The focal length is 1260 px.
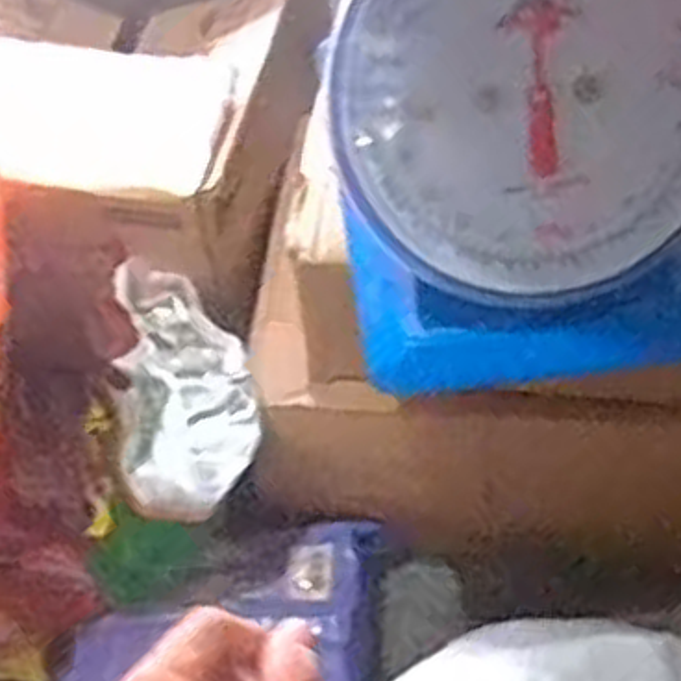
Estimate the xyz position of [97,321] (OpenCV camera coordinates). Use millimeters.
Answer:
(-163, -13, 849)

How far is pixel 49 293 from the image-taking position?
902mm

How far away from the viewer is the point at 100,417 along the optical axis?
35.47 inches

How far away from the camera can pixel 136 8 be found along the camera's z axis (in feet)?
3.33

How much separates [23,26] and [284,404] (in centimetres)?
39.1

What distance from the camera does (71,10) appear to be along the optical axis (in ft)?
3.33

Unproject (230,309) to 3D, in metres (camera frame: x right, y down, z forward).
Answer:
(-0.077, -0.021, 0.884)

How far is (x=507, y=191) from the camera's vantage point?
655 millimetres

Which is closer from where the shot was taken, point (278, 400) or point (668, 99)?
point (668, 99)

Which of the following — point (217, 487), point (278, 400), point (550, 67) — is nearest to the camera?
point (550, 67)

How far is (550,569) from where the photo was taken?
3.081 feet

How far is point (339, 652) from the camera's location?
822 millimetres

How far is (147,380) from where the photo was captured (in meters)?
0.81

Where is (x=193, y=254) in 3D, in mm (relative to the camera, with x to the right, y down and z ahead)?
(-99, -58, 858)

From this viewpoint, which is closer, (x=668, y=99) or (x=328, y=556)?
(x=668, y=99)

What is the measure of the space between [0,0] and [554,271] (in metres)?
0.54

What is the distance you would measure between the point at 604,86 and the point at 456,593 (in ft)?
1.43

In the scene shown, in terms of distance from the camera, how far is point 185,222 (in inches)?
33.21

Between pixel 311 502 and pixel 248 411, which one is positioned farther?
pixel 311 502

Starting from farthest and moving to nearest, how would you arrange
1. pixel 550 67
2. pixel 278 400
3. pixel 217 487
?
pixel 278 400 → pixel 217 487 → pixel 550 67

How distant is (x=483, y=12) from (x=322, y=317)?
10.41 inches

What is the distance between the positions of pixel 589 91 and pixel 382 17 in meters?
0.11

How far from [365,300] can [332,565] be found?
0.783ft
